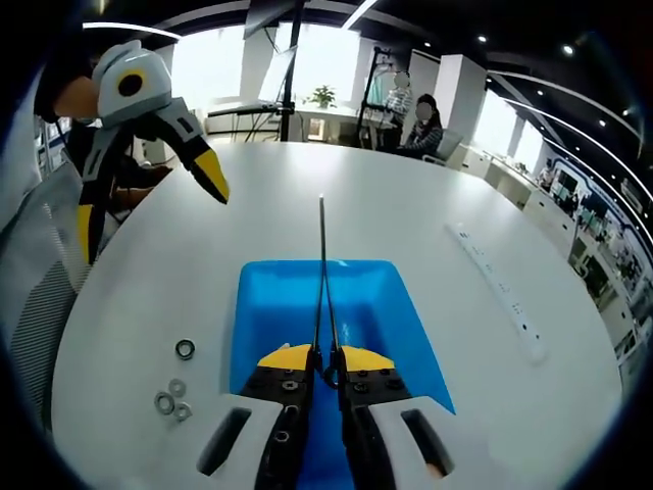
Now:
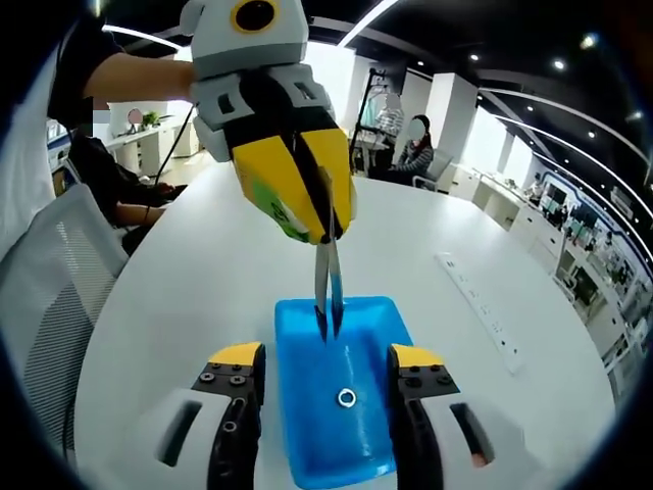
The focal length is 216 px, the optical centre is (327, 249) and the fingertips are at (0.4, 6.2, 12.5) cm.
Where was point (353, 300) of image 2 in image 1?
[352, 263]
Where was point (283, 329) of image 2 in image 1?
[252, 294]
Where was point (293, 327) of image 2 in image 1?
[266, 293]
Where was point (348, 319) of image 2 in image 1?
[343, 285]
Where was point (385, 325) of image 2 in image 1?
[386, 293]
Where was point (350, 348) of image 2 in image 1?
[342, 321]
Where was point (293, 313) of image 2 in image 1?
[265, 277]
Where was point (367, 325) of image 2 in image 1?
[366, 293]
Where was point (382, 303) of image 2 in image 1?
[382, 268]
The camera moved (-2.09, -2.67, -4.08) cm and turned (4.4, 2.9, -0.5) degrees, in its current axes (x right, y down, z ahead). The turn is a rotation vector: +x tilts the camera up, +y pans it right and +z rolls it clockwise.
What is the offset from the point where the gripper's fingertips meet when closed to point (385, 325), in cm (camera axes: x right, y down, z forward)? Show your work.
In image 1: (386, 293)
Lens distortion: too large to triangulate
Depth ≈ 21.8 cm
Right of the camera ≈ 6.2 cm
Down from the camera ≈ 8.2 cm
Offset = (right, down, depth) − fingertips = (6.2, 8.2, 21.8) − (0.4, 6.2, 12.5) = (5.8, 2.0, 9.3) cm
Would the fingertips close on that exact spot? no
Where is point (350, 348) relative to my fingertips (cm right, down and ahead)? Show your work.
In image 1: (342, 321)
Lens distortion: too large to triangulate
Depth ≈ 21.7 cm
Right of the camera ≈ 2.5 cm
Down from the camera ≈ 10.8 cm
Offset = (right, down, depth) − fingertips = (2.5, 10.8, 21.7) − (0.4, 6.2, 12.5) = (2.1, 4.6, 9.2) cm
Would the fingertips close on that exact spot? no
